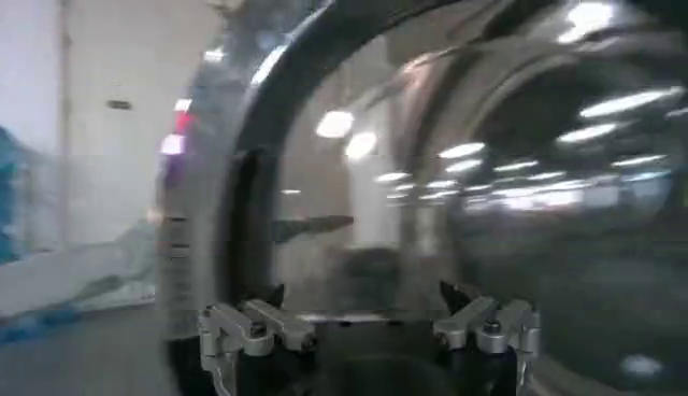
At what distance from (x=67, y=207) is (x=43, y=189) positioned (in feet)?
0.744

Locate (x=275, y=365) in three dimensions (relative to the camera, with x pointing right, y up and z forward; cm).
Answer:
(-2.7, -6.0, 13.4)

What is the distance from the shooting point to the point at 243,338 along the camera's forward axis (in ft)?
0.468

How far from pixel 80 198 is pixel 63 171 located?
275mm

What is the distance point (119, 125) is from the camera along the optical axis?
3.491m

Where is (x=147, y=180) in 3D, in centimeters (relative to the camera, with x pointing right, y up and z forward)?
(-203.1, 25.0, 358.1)

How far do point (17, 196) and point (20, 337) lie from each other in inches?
44.39

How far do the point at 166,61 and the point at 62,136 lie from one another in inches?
48.54

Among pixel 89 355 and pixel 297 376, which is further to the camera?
pixel 89 355

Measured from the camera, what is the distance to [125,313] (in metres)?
2.974

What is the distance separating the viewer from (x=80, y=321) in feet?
8.996

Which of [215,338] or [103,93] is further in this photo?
[103,93]

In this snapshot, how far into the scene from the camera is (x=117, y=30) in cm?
352.6

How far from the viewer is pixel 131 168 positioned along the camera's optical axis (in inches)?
138.50

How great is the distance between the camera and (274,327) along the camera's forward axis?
0.146 metres

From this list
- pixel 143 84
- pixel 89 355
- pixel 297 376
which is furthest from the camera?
pixel 143 84

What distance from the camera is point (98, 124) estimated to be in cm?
339.9

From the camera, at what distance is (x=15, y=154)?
2.698 metres

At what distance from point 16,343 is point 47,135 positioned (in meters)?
1.924

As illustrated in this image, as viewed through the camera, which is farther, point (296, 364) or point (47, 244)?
point (47, 244)

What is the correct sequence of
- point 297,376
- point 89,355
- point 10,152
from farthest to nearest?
point 10,152, point 89,355, point 297,376

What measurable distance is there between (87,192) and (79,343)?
1724 mm

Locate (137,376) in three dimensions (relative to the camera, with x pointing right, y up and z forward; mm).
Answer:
(-943, -762, 1572)
